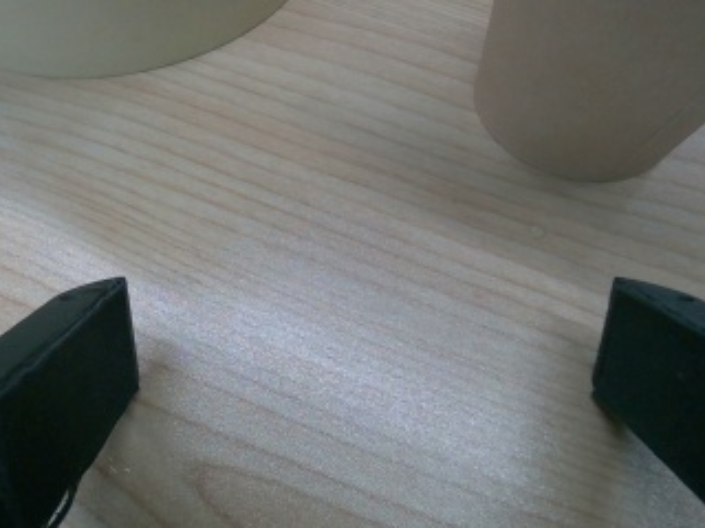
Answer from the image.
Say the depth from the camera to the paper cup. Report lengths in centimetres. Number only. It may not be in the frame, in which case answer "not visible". 9.2
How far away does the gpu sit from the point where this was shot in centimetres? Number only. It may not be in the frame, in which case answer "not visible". not visible
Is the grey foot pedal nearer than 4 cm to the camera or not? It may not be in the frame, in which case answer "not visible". not visible
